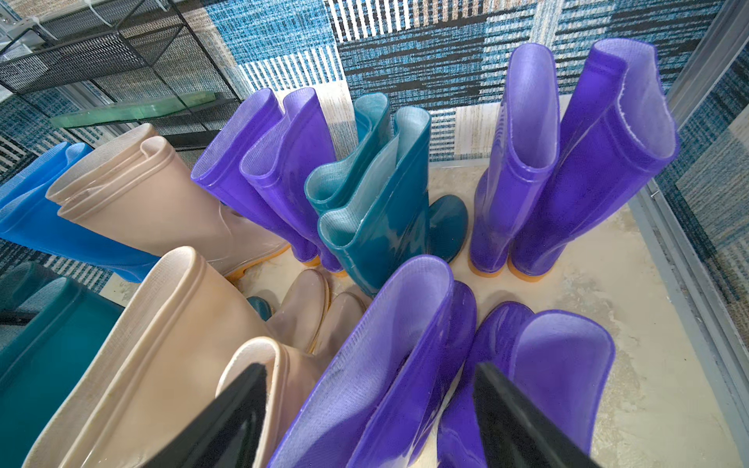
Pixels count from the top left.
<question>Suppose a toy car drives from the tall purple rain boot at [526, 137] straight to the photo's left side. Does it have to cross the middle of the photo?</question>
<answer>yes</answer>
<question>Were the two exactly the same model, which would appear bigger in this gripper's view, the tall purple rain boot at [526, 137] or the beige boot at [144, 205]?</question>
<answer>the tall purple rain boot</answer>
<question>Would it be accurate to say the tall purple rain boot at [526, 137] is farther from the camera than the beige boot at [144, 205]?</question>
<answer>no</answer>
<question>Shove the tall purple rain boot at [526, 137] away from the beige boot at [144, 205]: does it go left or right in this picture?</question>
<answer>right</answer>
